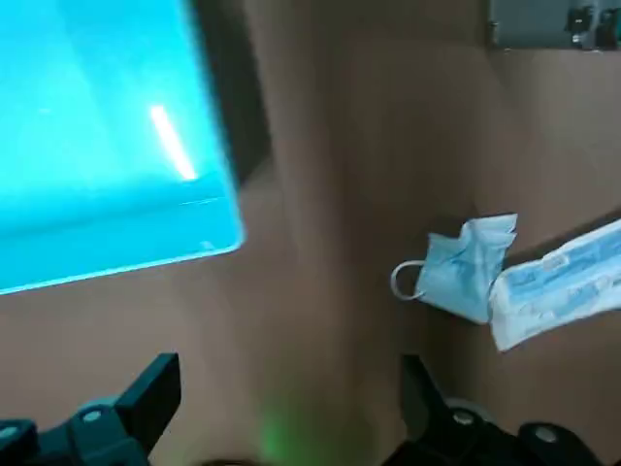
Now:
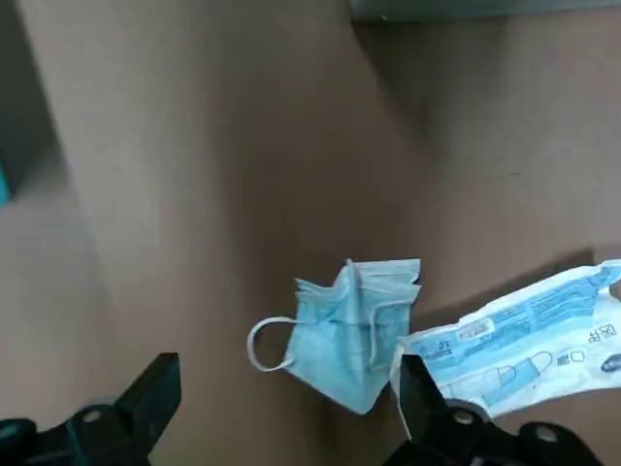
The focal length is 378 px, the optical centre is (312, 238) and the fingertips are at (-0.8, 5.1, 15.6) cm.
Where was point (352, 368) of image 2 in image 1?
[476, 293]
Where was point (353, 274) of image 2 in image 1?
[473, 228]
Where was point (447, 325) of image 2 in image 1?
[534, 261]
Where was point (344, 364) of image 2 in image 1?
[467, 291]
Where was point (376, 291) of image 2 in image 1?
[487, 239]
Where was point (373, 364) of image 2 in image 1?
[486, 290]
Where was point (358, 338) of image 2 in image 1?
[481, 273]
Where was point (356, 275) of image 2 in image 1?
[475, 229]
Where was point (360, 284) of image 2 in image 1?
[478, 235]
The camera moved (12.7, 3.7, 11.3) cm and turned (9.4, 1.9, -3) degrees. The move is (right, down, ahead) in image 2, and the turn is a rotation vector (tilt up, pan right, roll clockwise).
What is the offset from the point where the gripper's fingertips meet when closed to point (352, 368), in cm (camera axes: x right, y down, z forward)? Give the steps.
In image 1: (476, 293)
Lens distortion: small
Corrected for the turn = (476, 293) rotated by (-9.4, -1.9, 3) degrees = (463, 366)
Disparity in x = 463 - 352 = 111 px
Pixels from centre = 463 - 312 = 151 px
Depth = (focal length * move right - pixels from centre * move ahead) / disparity = (378 * 12.7 - 151 * 11.3) / 111 = (4800.6 - 1706.3) / 111 = 3094.3 / 111 = 27.9 cm
Right of the camera = (x - centre x) * depth / focal length = (352 - 312) * 27.9 / 378 = 3.0 cm
Down from the camera = (y - centre y) * depth / focal length = (368 - 238) * 27.9 / 378 = 9.6 cm
From the fingertips = (right, down, depth) - fingertips = (3.0, 9.6, 27.9) - (-0.8, 5.1, 15.6) = (3.8, 4.5, 12.3) cm
Between the fingers? no
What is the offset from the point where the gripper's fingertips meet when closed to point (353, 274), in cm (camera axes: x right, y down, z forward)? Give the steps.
In image 1: (473, 228)
Lens distortion: small
Corrected for the turn = (473, 228) rotated by (-9.4, -1.9, 3) degrees = (459, 298)
Disparity in x = 459 - 353 = 106 px
Pixels from centre = 459 - 312 = 147 px
Depth = (focal length * move right - pixels from centre * move ahead) / disparity = (378 * 12.7 - 147 * 11.3) / 106 = (4800.6 - 1661.1) / 106 = 3139.5 / 106 = 29.6 cm
Right of the camera = (x - centre x) * depth / focal length = (353 - 312) * 29.6 / 378 = 3.2 cm
Down from the camera = (y - centre y) * depth / focal length = (274 - 238) * 29.6 / 378 = 2.8 cm
From the fingertips = (right, down, depth) - fingertips = (3.2, 2.8, 29.6) - (-0.8, 5.1, 15.6) = (4.0, -2.3, 14.0) cm
Between the fingers? no
